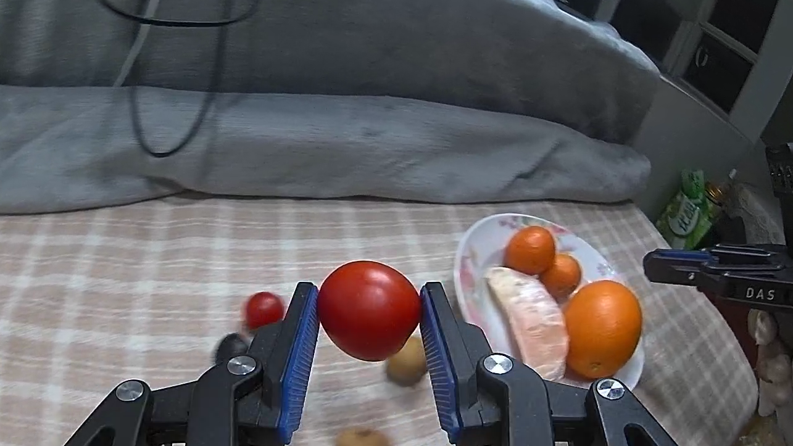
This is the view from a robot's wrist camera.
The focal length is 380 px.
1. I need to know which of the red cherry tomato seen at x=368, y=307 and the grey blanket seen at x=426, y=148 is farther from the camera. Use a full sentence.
For the red cherry tomato seen at x=368, y=307 versus the grey blanket seen at x=426, y=148, the deeper object is the grey blanket.
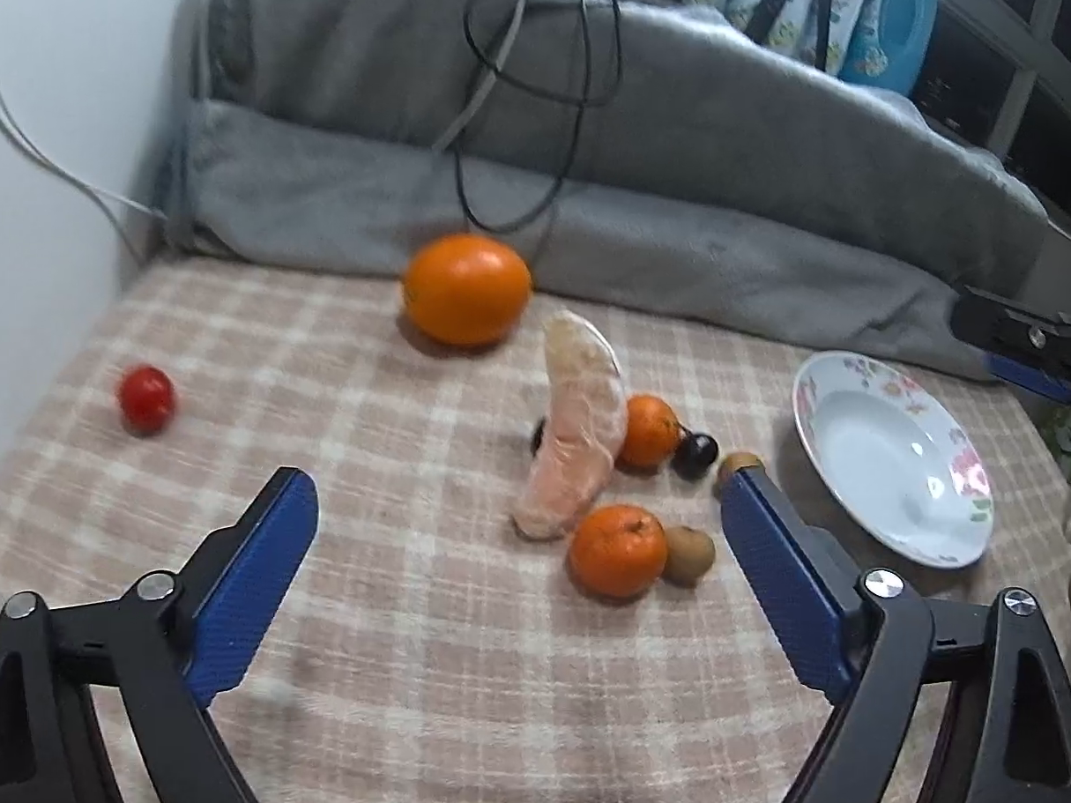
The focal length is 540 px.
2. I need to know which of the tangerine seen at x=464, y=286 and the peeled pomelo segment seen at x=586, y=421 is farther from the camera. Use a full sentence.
For the tangerine seen at x=464, y=286 versus the peeled pomelo segment seen at x=586, y=421, the deeper object is the tangerine.
